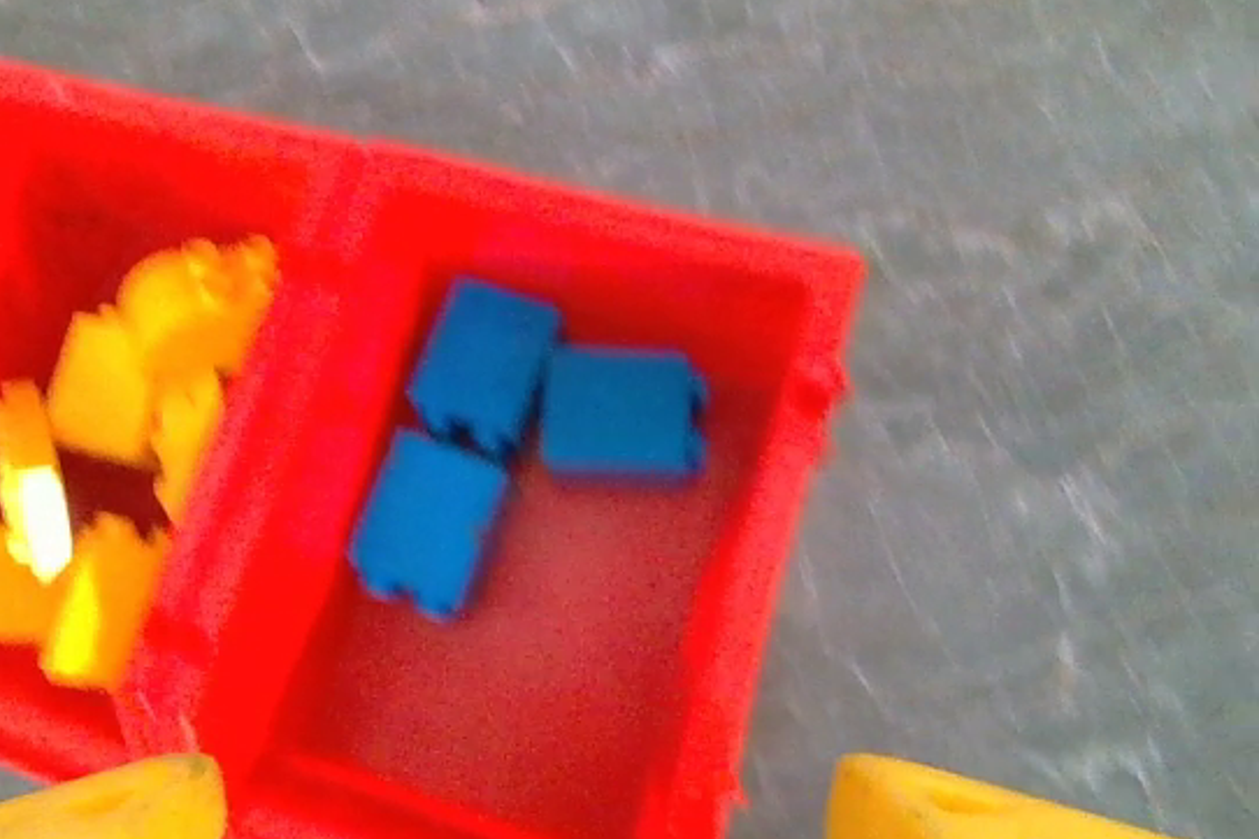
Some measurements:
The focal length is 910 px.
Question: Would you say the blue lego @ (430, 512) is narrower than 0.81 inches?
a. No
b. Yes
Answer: a.

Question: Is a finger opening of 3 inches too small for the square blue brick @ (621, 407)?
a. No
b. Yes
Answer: a.

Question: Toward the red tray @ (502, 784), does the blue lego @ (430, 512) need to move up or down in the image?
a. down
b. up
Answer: a.

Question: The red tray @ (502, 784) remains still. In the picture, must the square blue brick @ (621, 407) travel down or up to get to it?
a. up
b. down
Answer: b.

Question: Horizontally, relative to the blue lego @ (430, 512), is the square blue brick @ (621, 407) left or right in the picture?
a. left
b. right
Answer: b.

